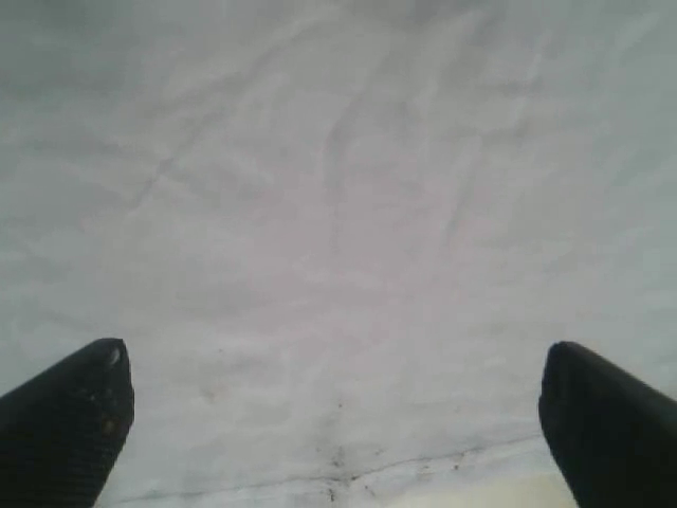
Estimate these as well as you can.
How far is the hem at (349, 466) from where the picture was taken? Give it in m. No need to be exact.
0.21
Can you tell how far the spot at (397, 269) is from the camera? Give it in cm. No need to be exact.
18
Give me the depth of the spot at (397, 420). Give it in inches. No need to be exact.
8
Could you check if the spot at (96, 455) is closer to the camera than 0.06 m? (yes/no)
no
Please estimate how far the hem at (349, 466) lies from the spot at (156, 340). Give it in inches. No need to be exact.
4
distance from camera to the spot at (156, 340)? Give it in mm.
183
